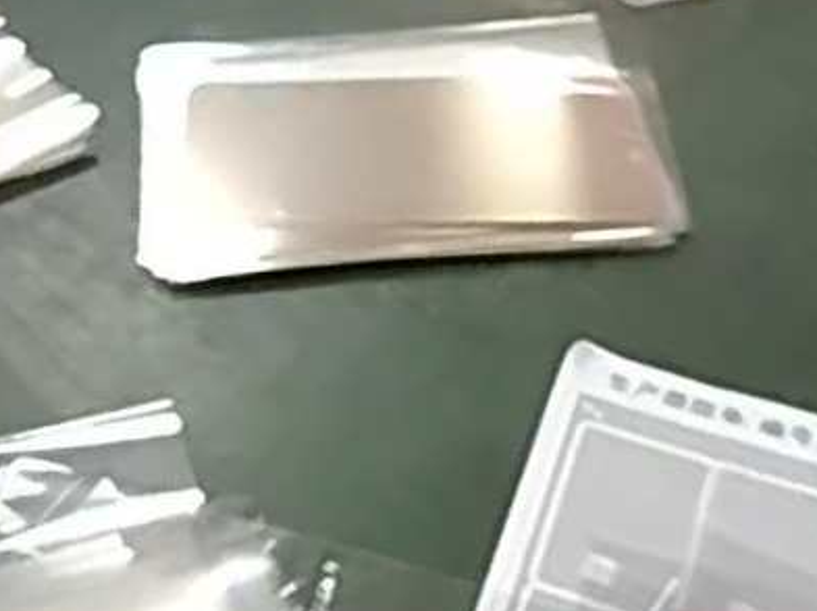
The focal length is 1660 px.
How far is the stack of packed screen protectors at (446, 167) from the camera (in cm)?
56.4
